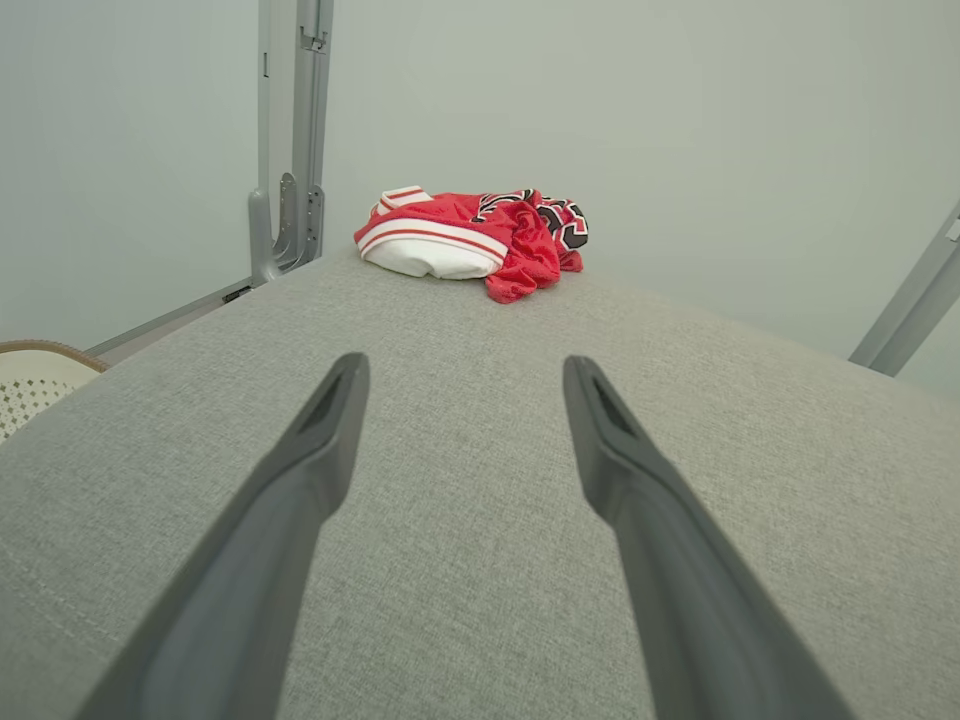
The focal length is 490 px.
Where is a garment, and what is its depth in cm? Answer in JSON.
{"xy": [506, 238], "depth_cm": 43.4}
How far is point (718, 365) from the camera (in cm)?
37.7
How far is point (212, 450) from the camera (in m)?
0.244
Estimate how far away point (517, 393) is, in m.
0.305
